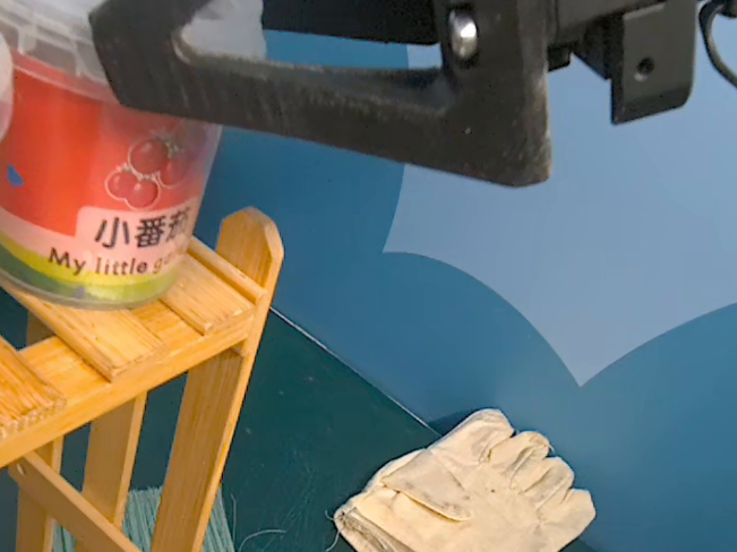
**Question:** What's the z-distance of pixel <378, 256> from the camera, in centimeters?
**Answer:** It's roughly 67.9cm from the lens.

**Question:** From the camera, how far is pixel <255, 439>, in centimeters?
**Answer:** 55.5cm or so.

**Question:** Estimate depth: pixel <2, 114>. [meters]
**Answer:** Somewhere near 0.139m.

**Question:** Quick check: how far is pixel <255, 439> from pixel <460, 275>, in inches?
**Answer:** About 8.6in, straight-line.

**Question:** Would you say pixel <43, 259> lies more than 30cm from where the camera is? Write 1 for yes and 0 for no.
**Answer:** 0

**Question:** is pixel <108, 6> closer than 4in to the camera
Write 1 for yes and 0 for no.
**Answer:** 0

